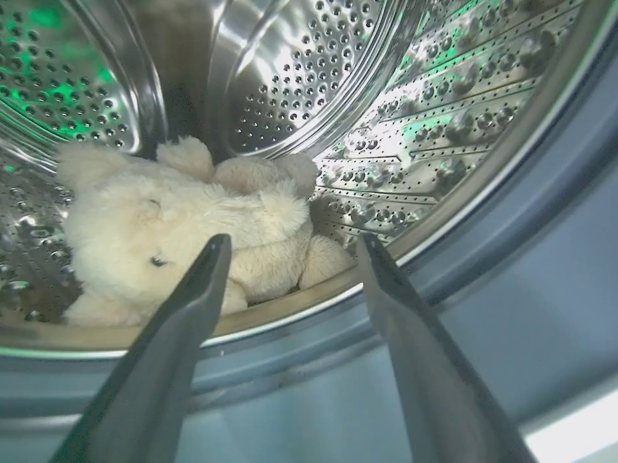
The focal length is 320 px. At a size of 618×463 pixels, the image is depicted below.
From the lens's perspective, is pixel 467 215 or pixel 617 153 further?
pixel 467 215

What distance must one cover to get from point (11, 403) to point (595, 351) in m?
0.222

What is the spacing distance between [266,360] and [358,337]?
0.168ft

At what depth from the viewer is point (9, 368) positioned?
123 millimetres

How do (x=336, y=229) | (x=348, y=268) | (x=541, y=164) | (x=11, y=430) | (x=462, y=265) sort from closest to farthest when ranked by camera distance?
(x=11, y=430) → (x=541, y=164) → (x=462, y=265) → (x=348, y=268) → (x=336, y=229)

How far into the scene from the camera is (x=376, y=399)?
14.5 centimetres

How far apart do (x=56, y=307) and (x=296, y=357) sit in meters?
0.130

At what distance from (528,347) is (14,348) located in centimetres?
21.5

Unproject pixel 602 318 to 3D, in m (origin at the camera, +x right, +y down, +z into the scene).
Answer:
(0.109, 0.033, 0.114)

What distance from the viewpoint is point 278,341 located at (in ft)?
0.587

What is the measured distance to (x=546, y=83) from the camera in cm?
13.7

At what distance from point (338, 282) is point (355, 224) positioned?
64 mm

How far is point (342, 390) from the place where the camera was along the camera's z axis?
152 millimetres

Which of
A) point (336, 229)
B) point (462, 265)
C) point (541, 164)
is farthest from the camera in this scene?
point (336, 229)

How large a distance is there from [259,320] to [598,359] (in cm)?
15.5

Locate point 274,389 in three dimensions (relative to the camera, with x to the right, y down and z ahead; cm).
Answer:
(-1.8, 8.0, 15.9)

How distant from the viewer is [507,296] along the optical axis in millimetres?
140

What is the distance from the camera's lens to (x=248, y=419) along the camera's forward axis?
148mm

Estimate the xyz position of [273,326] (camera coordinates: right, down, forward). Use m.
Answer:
(-0.021, 0.056, 0.183)

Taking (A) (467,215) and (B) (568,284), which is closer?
(B) (568,284)

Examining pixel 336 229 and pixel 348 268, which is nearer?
pixel 348 268

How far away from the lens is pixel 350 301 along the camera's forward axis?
0.184 metres

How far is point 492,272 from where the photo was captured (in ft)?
0.487
